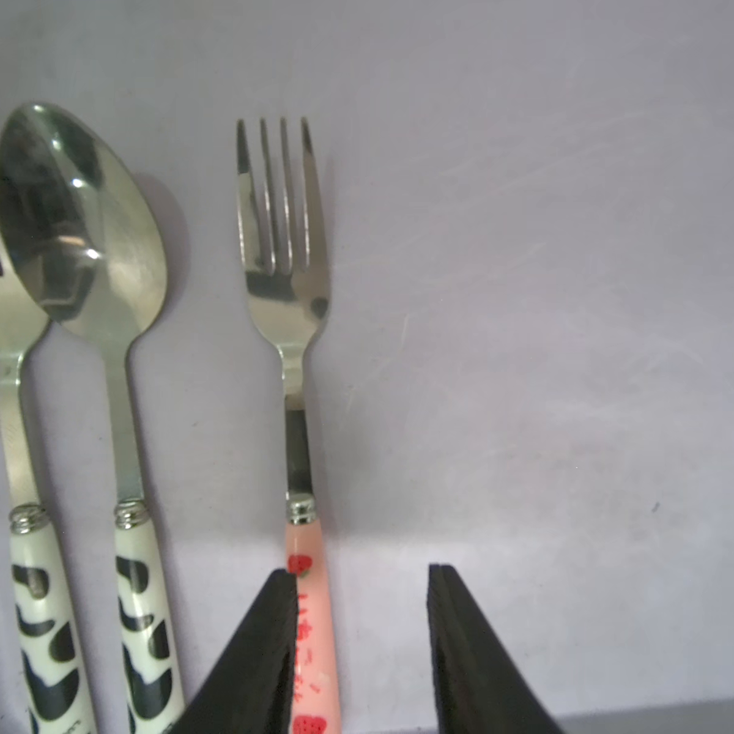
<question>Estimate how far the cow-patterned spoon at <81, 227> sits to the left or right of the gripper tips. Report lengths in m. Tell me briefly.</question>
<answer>Maybe 0.070 m left.</answer>
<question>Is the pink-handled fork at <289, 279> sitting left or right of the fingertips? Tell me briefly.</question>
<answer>Looks like left.</answer>
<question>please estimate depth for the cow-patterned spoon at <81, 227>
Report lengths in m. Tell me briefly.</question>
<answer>0.102 m, roughly.</answer>
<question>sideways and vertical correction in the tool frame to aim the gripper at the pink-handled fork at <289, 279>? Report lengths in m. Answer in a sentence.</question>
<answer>Shift 0.021 m left and 0.054 m up.</answer>
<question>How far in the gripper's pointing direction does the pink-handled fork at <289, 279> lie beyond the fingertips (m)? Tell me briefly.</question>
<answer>Estimated 0.052 m.</answer>
